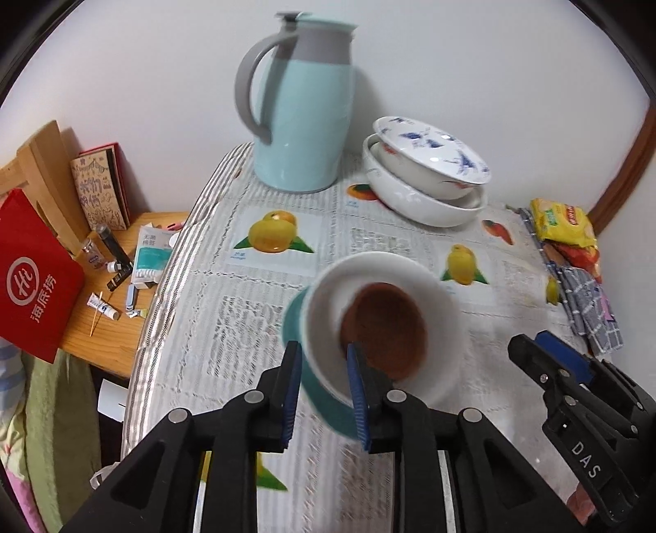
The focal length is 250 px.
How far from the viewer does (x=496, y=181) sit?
42.3cm

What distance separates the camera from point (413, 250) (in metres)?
0.305

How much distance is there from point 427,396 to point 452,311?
0.229 feet

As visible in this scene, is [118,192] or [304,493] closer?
[304,493]

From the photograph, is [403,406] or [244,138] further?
[244,138]

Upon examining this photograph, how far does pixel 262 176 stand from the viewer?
1.047ft

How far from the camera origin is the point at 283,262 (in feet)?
0.866

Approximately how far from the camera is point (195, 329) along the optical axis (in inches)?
8.31

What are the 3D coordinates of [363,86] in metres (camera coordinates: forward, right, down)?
(0.306, 0.063, -0.316)

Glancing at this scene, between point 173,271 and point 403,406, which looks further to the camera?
point 173,271

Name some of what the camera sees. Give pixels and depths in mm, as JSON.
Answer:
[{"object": "brown dish", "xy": [385, 328], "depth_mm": 177}, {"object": "fruit-print tablecloth", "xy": [230, 320], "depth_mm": 222}, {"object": "teal plate", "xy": [323, 405], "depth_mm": 163}]

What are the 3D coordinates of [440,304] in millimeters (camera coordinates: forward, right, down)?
(186, 93, 15)

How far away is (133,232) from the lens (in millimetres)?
460

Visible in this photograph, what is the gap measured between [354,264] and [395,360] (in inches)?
3.00

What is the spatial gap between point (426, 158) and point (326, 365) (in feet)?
1.238

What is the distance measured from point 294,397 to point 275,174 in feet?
0.974

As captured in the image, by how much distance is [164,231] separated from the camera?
43.7 cm

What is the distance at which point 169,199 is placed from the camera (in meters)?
0.485
